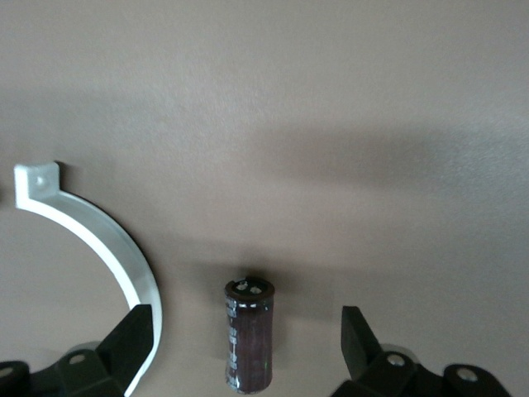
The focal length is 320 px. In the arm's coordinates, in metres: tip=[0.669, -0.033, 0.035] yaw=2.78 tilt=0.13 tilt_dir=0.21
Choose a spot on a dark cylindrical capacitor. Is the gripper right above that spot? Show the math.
Dark cylindrical capacitor: pixel (249, 333)
Where the gripper would land: (250, 311)
Gap right in the picture ≈ -0.001 m
Gap up in the picture ≈ -0.013 m
Picture right, in the arm's axes = (cos(yaw), sin(yaw)) = (cos(2.78), sin(2.78)) = (-0.935, 0.354)
Picture up, in the arm's axes = (-sin(yaw), cos(yaw)) = (-0.354, -0.935)
Move = gap right * picture right + gap up * picture up = -0.001 * (-0.935, 0.354) + (-0.013) * (-0.354, -0.935) = (0.006, 0.012) m
New position = tip + move = (0.669, -0.033) + (0.006, 0.012) = (0.675, -0.021) m
Distance to move = sqrt(0.006^2 + 0.012^2) = 0.013 m
Lined up (within 0.02 m)? 0.013 < 0.02, so yes
